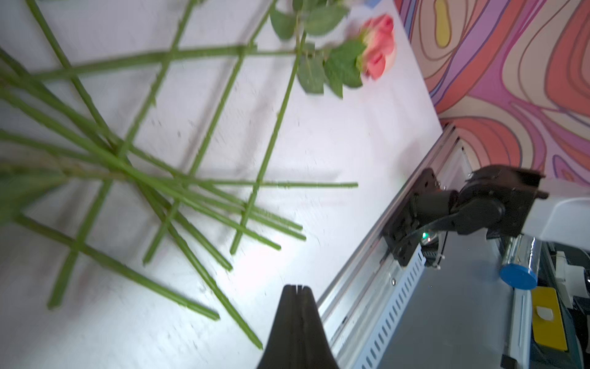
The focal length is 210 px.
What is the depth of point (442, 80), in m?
0.51
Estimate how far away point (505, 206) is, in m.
0.24
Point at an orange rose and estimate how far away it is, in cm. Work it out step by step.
Pixel: (378, 58)
Edge pixels: (366, 46), (396, 46)
Size in pixels = 396 - 366 = 30 px
Real size ≈ 4.2 cm
Depth = focal length · real size / size in pixels = 210 · 4.2 / 30 = 29.4 cm
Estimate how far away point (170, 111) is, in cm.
18.0
